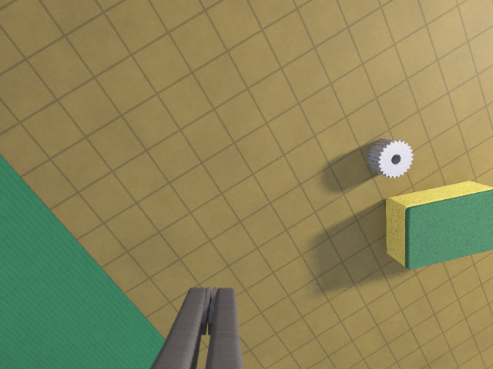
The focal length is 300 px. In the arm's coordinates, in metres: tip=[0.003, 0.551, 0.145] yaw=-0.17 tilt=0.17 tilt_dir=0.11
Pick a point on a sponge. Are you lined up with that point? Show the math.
Sponge: pixel (440, 224)
Where the gripper would land: (200, 180)
Gap right in the image ≈ 0.236 m
Gap up in the image ≈ -0.040 m
Image right, in the arm's axes = (cos(yaw), sin(yaw)) = (cos(-0.17), sin(-0.17)) = (0.986, -0.169)
Image up, in the arm's axes = (-sin(yaw), cos(yaw)) = (0.169, 0.986)
Move = gap right × image right + gap up × image up = 0.236 × (0.986, -0.169) + (-0.040) × (0.169, 0.986) = (0.226, -0.079) m
New position = tip + move = (0.003, 0.551) + (0.226, -0.079) = (0.229, 0.472) m
Distance to move = √(0.226² + (-0.079)²) = 0.239 m
Lined up (within 0.02 m)? 0.239 ≥ 0.02, so no
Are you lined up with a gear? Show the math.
Gear: pixel (384, 154)
Where the gripper would land: (200, 180)
Gap right in the image ≈ 0.175 m
Gap up in the image ≈ 0.028 m
Image right, in the arm's axes = (cos(yaw), sin(yaw)) = (cos(-0.17), sin(-0.17)) = (0.986, -0.169)
Image up, in the arm's axes = (-sin(yaw), cos(yaw)) = (0.169, 0.986)
Move = gap right × image right + gap up × image up = 0.175 × (0.986, -0.169) + 0.028 × (0.169, 0.986) = (0.177, -0.002) m
New position = tip + move = (0.003, 0.551) + (0.177, -0.002) = (0.180, 0.549) m
Distance to move = √(0.177² + (-0.002)²) = 0.177 m
Lined up (within 0.02 m)? 0.177 ≥ 0.02, so no
